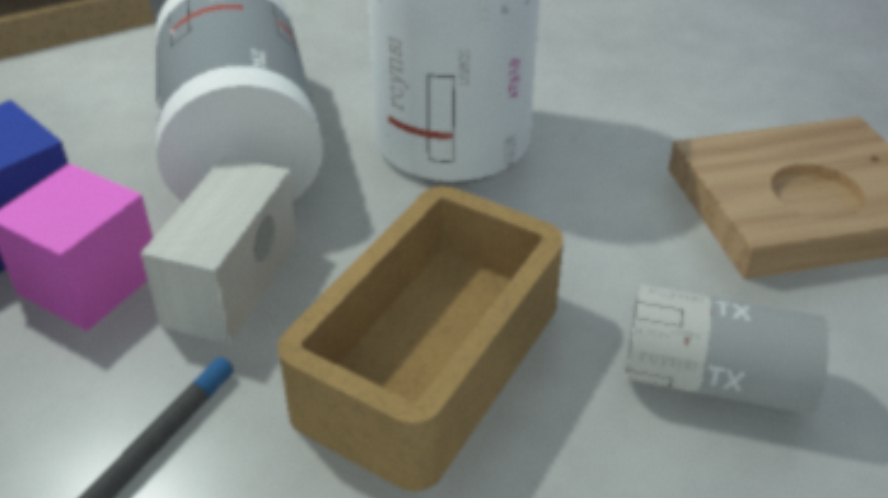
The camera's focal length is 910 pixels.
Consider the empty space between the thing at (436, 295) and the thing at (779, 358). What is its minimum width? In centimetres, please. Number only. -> 2.9
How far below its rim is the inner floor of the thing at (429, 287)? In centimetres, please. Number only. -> 2.7
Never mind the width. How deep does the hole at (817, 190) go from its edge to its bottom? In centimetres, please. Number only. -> 0.6
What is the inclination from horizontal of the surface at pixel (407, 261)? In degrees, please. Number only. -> 90
